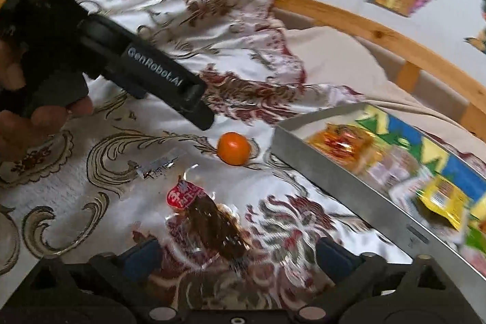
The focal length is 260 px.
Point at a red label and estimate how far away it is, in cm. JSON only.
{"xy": [184, 191], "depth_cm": 19.8}
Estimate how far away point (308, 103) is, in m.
0.40
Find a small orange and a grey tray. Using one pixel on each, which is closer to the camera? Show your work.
Small orange: at (234, 147), depth: about 24.3 cm
Grey tray: at (406, 233), depth: about 17.8 cm
Depths: 17.8 < 24.3
Closer: grey tray
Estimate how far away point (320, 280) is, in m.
0.16
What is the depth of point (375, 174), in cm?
22.2
